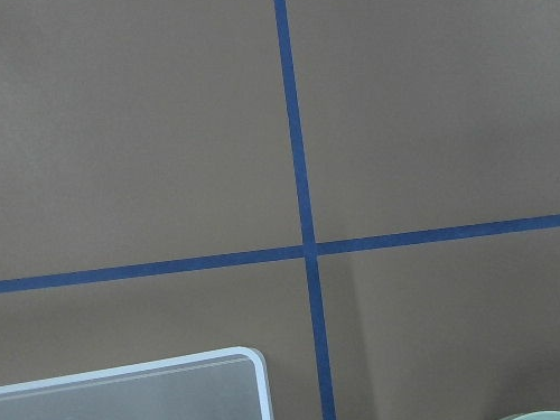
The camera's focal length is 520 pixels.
**How far do you reckon point (92, 413) is from point (52, 358)? (Unit: centimeters) Leave out the unit.**
5.4

**How far is it from point (2, 294) over to point (466, 361)? (Unit: centimeters) Leave out the unit.**
37.1

**How far off is point (2, 294) from whoever took this picture? (Unit: centimeters) Leave out the unit.**
42.7

**I need to know if point (361, 263) is closer than 20 centimetres to the camera. Reply YES or NO.**
NO

**What distance separates point (92, 413) from the camera? (Unit: centimeters) Leave out the unit.**
40.5

**Could you tell me how far apart point (105, 206) and point (361, 263) really are? (Unit: centimeters) Leave out the unit.**
21.4

**Point (416, 19): less than 20 centimetres from camera? Reply YES or NO.**
NO

